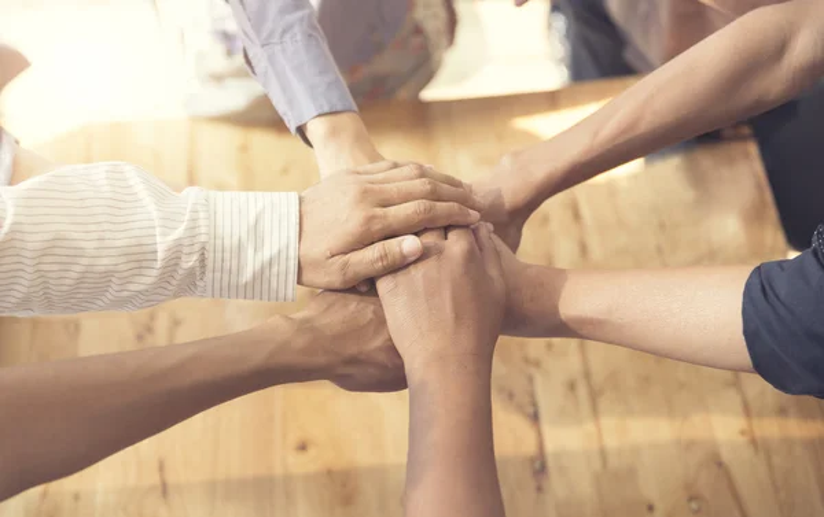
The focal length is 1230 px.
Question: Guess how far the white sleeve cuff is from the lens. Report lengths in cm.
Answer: approx. 114.6 centimetres

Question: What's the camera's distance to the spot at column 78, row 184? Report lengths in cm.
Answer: approx. 109.6 centimetres

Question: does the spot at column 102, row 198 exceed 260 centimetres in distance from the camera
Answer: no

